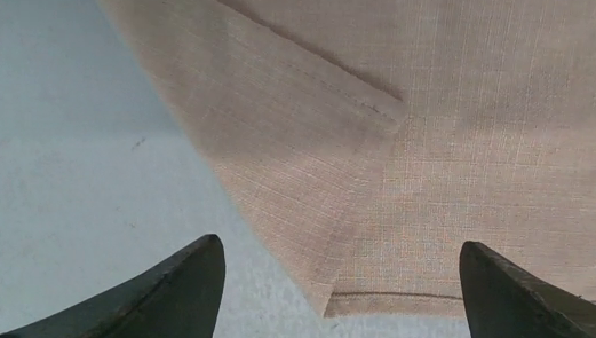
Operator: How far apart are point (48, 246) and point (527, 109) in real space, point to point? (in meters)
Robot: It's about 0.200m.
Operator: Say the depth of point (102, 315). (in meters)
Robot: Depth: 0.091m.
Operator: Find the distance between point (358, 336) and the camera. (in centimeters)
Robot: Point (358, 336) sits about 21.5cm away.
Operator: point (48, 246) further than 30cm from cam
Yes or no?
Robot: no
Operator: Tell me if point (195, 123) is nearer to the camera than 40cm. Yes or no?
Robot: yes
